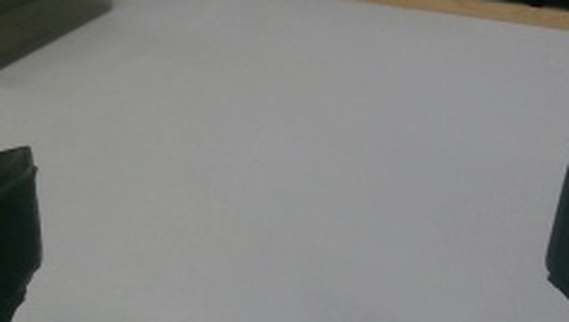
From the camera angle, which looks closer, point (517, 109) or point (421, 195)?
point (421, 195)

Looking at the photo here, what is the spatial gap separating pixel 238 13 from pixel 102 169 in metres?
0.211

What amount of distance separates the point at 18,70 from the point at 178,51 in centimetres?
10.9

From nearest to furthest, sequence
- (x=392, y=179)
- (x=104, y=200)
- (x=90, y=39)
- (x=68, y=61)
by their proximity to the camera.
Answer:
(x=104, y=200)
(x=392, y=179)
(x=68, y=61)
(x=90, y=39)

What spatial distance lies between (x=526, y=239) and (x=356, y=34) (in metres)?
0.210

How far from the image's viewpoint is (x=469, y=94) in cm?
32.3

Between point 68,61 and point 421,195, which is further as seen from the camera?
point 68,61

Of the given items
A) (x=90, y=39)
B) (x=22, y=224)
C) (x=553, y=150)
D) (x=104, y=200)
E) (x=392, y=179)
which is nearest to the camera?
(x=22, y=224)

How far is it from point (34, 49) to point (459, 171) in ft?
0.954

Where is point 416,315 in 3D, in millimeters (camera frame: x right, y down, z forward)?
(47, 56, 195)

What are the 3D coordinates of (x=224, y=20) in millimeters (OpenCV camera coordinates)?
(-48, -111, 404)

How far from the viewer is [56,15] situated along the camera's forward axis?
1.194ft

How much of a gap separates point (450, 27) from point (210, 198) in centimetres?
25.6

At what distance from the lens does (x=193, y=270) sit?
0.207 m

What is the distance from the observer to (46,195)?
0.776ft

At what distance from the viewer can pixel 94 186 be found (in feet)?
0.801

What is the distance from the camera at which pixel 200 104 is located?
11.98 inches

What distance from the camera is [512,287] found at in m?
0.208

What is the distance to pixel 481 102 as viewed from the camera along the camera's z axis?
1.038 feet

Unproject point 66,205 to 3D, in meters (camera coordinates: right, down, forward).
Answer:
(-0.100, 0.020, 0.232)

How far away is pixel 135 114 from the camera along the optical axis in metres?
0.294

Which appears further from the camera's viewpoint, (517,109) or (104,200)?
(517,109)

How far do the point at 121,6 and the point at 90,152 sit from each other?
8.17 inches
